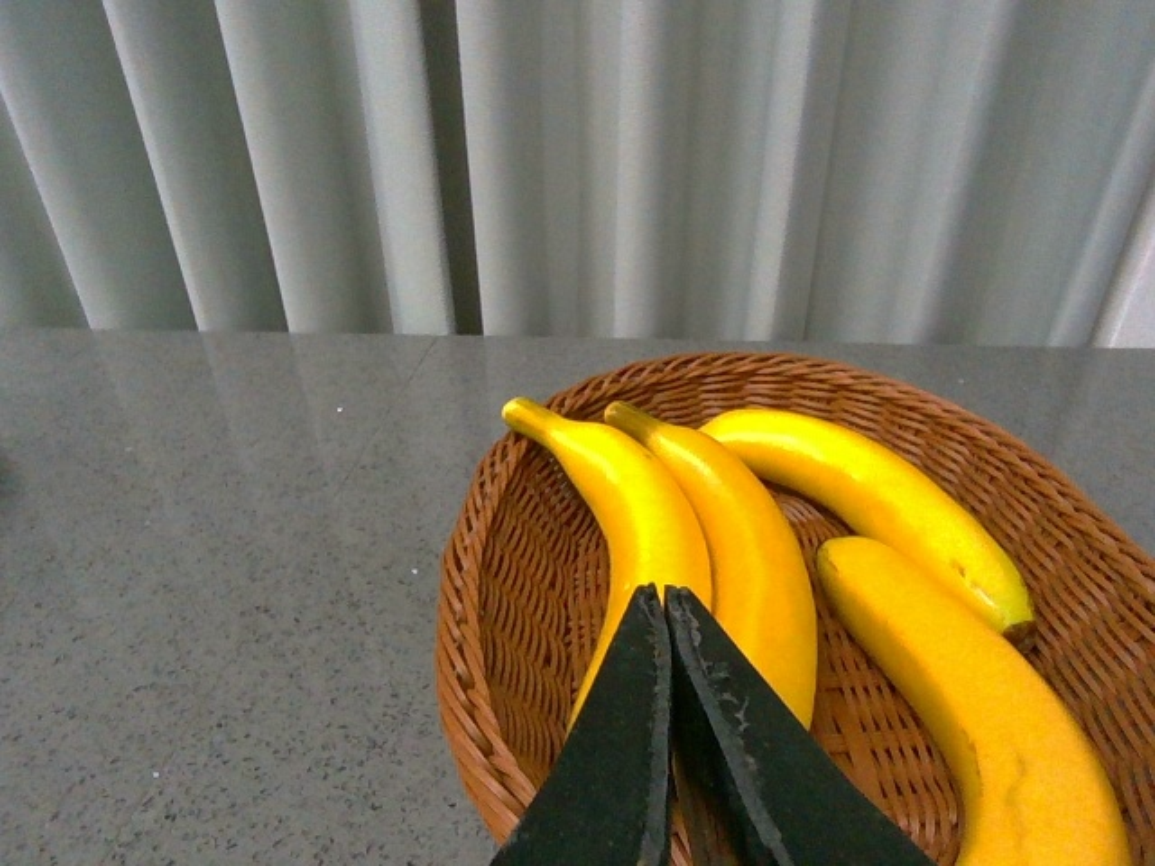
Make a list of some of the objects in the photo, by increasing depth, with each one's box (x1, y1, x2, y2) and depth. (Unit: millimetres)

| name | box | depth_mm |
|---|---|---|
| yellow banana | [818, 538, 1132, 866] | 197 |
| yellow banana | [605, 402, 818, 727] | 266 |
| yellow banana | [502, 397, 713, 727] | 288 |
| brown wicker basket | [437, 354, 1155, 864] | 301 |
| yellow banana | [702, 408, 1034, 642] | 334 |
| gray curtain | [0, 0, 1155, 346] | 566 |

